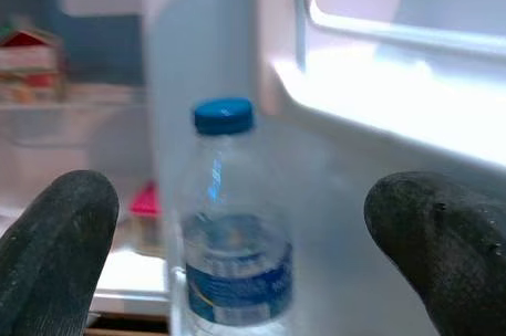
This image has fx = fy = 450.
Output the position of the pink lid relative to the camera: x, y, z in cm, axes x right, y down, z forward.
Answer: -8.0, 5.0, 52.7
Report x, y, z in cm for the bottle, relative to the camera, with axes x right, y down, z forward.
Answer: 1.2, 4.2, 22.9
